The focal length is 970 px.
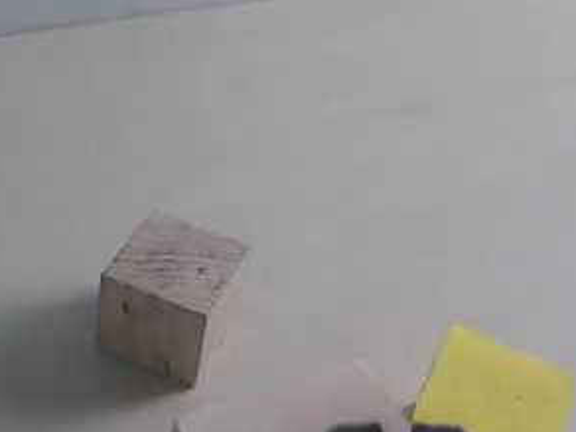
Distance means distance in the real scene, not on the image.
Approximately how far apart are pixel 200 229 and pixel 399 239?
5.53 inches

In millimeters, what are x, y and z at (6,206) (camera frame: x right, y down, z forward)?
(-142, -5, 517)

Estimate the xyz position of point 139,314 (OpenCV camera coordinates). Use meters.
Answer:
(-0.064, 0.043, 0.431)

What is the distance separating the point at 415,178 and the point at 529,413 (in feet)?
0.741

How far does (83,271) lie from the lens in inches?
19.39

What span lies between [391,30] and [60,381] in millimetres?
394

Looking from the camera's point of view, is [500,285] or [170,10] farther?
[170,10]

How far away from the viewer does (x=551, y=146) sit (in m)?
0.647

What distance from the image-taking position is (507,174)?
616 mm

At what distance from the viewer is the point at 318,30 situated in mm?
700

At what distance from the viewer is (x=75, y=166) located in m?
0.549

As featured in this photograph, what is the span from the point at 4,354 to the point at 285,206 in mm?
176

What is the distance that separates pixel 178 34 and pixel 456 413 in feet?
1.204

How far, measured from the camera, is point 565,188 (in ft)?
2.022

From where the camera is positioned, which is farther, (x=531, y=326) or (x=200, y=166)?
(x=200, y=166)

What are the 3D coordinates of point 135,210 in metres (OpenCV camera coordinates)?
(-0.081, -0.003, 0.531)

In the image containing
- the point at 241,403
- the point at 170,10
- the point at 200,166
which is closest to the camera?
the point at 241,403

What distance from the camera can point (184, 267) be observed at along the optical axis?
17.19 inches

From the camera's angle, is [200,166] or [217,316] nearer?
[217,316]

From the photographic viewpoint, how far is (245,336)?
47.8 centimetres

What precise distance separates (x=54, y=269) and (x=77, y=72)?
0.167 meters

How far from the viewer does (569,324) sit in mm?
524

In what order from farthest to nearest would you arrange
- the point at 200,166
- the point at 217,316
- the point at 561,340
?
the point at 200,166, the point at 561,340, the point at 217,316
